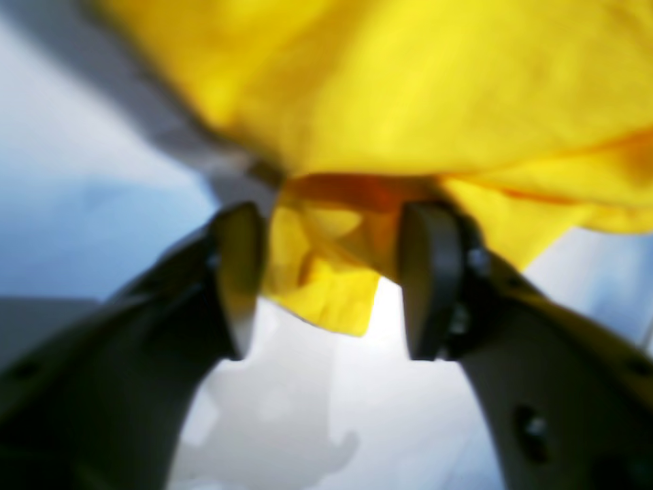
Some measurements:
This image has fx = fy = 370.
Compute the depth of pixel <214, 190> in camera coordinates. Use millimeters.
113 millimeters
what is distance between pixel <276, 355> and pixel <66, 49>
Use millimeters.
104 millimeters
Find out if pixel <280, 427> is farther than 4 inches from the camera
yes
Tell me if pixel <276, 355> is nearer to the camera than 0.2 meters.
yes
